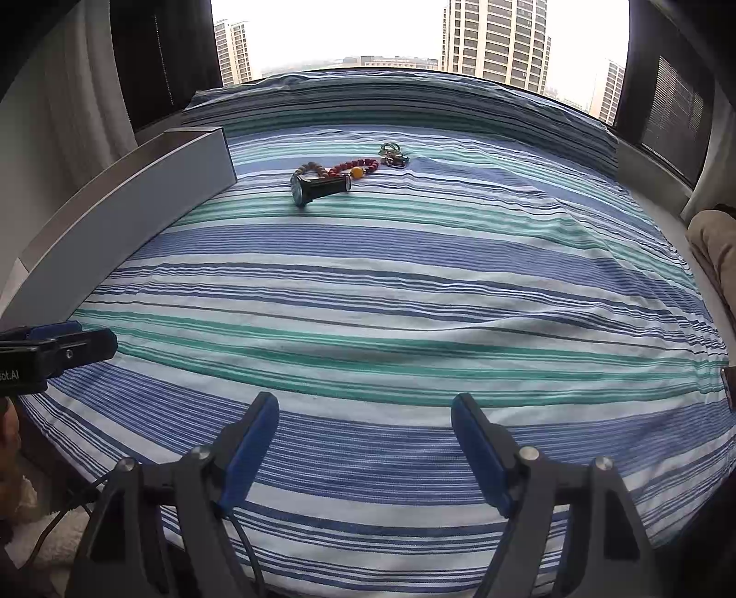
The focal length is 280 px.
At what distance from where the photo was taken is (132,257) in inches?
11.52

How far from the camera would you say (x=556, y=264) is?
255mm

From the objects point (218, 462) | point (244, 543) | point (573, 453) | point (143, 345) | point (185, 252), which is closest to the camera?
point (218, 462)

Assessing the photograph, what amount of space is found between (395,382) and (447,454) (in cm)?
6.1

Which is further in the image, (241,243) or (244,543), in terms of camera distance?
(241,243)

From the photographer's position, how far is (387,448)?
0.162 metres

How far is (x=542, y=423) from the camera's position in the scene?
0.161 m

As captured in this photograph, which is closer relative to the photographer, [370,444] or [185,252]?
[370,444]

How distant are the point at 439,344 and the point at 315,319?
97 mm

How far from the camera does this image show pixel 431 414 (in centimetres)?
17.4

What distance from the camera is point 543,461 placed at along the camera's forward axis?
0.064 meters

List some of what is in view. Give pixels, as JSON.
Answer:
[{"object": "brown bead bracelet", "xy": [309, 169]}, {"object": "red bead bracelet", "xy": [356, 166]}, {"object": "long white open box", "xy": [120, 220]}]

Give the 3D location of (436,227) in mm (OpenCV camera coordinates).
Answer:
(79, -98, 291)

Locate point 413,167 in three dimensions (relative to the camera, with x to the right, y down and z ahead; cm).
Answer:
(7.4, -22.7, 38.2)

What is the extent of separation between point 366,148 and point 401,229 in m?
0.252

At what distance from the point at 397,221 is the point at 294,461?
0.826 ft

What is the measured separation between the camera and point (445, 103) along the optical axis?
0.484 m

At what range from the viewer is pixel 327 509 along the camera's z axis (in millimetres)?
139
